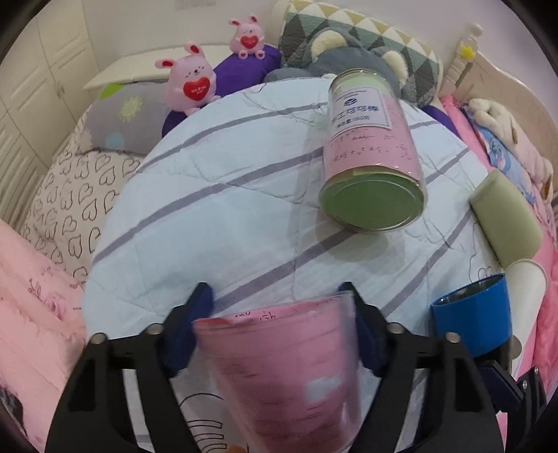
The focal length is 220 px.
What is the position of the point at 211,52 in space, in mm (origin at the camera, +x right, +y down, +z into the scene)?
(-317, -894, 776)

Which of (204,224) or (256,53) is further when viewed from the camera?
(256,53)

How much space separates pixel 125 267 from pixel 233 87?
1.688ft

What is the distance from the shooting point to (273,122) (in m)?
0.182

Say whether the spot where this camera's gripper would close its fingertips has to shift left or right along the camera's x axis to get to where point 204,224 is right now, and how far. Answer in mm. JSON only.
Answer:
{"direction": "left", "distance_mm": 45}

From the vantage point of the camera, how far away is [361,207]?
0.118 metres

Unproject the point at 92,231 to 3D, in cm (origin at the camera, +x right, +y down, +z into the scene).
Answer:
(-62.8, 1.0, 54.5)

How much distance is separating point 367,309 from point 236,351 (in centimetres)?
6.2

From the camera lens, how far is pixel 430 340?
0.062 metres

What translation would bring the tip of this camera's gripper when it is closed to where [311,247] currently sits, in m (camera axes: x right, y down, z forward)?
(0.024, -0.023, 0.005)

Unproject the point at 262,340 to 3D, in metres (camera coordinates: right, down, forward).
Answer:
(-0.004, 0.035, 0.061)

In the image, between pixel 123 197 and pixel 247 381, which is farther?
pixel 123 197

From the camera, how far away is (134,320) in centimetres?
10.2

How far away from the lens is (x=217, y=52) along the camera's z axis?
2.545ft

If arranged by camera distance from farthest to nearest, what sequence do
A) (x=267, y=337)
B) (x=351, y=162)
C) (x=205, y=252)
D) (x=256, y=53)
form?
(x=256, y=53) > (x=205, y=252) > (x=351, y=162) > (x=267, y=337)

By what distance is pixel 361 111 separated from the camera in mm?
114

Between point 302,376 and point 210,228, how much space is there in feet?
0.334

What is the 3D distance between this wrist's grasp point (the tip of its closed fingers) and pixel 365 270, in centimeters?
6.2

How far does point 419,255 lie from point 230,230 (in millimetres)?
145

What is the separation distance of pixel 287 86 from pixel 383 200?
0.634 ft

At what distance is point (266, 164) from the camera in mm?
159

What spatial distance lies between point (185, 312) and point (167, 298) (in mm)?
35

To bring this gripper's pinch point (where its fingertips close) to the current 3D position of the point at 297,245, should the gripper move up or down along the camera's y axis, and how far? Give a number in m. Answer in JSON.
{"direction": "up", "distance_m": 0.024}

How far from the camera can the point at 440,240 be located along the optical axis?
0.152 metres

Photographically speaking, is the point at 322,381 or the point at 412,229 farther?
the point at 412,229

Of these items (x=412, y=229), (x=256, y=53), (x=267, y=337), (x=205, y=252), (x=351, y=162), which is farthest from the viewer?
(x=256, y=53)

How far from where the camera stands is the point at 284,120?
7.28 inches
